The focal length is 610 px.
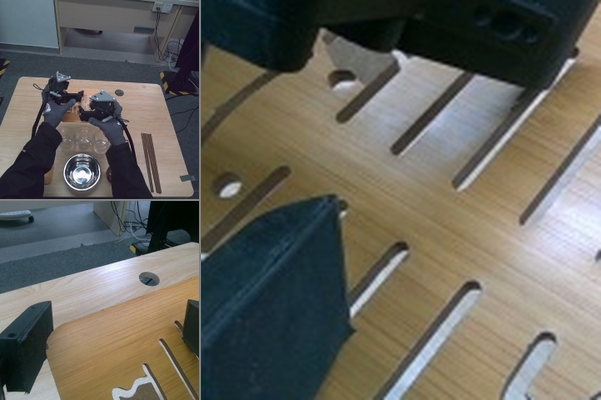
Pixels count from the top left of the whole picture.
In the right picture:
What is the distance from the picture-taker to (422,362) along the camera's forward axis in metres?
0.09

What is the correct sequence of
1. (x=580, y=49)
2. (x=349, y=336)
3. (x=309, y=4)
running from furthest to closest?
(x=580, y=49)
(x=349, y=336)
(x=309, y=4)

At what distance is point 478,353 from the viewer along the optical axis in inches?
3.49

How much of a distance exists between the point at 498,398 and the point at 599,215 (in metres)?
0.03

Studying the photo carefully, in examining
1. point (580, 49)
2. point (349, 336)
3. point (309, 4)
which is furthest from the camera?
point (580, 49)

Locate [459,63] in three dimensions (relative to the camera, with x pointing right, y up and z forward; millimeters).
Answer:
(10, 24, 108)

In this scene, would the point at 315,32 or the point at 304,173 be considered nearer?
the point at 315,32

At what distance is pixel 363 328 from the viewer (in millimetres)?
96

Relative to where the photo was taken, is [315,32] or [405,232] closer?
[315,32]

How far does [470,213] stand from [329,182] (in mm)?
26

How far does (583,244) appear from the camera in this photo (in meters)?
0.09

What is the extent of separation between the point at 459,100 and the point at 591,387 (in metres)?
0.06

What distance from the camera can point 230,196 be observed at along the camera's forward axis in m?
0.12

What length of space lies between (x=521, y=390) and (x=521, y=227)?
25 millimetres

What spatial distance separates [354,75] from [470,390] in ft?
0.23

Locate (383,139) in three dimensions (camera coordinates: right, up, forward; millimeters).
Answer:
(-3, 11, 114)

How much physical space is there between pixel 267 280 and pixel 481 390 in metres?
0.03

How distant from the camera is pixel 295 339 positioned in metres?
0.08

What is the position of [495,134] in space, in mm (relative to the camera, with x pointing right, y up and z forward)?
(17, 12, 108)

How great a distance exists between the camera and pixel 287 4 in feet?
0.23

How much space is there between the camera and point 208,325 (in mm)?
64

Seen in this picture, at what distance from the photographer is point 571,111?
10.6 centimetres
